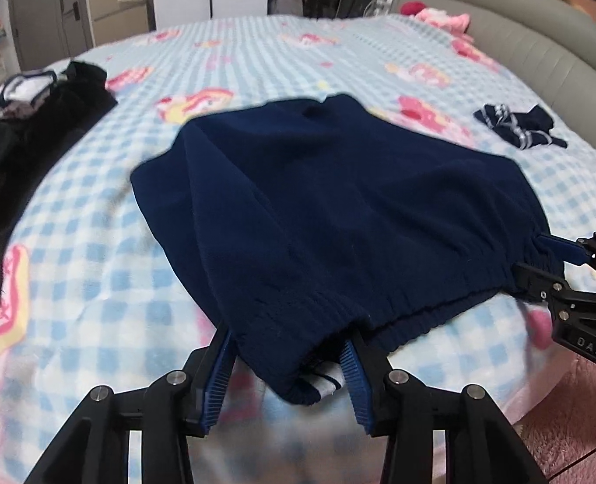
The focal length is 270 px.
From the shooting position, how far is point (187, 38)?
0.70 metres

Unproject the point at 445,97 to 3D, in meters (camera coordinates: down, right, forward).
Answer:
(-0.295, 0.299, 0.430)

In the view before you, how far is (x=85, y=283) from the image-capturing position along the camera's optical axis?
5.39 inches

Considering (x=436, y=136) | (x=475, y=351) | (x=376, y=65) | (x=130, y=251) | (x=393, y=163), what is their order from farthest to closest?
(x=376, y=65) > (x=436, y=136) > (x=393, y=163) > (x=130, y=251) > (x=475, y=351)

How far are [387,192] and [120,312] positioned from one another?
194 mm

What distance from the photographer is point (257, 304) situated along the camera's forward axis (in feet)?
0.36

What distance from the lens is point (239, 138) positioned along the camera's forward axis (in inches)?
7.01

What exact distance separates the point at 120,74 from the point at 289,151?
62.2 cm

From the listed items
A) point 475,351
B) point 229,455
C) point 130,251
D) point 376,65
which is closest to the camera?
point 229,455

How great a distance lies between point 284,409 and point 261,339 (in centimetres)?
4.5

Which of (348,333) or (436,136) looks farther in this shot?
(436,136)

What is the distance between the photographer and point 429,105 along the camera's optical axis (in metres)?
0.36

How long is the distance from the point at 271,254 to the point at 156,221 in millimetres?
94

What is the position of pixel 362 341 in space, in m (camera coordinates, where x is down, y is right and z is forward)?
(0.038, 0.025, 0.097)

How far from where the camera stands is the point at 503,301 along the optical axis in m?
0.16

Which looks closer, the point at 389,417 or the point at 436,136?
the point at 389,417

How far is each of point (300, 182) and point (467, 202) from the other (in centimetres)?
13.4

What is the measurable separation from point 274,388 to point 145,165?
19.7 cm

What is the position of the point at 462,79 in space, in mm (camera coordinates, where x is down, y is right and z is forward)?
(-393, 398, 472)

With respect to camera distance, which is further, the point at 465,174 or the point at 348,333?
the point at 465,174

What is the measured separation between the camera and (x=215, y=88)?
1.133 feet

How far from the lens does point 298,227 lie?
0.16 meters

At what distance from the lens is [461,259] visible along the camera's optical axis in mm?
167
